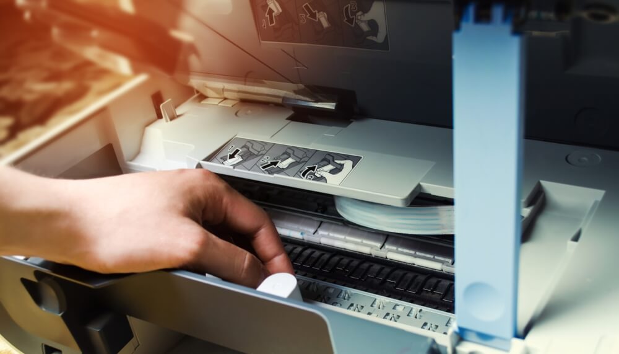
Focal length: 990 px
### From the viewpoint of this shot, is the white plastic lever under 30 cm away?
no

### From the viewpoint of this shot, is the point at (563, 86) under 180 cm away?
yes

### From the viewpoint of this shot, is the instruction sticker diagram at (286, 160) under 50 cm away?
no

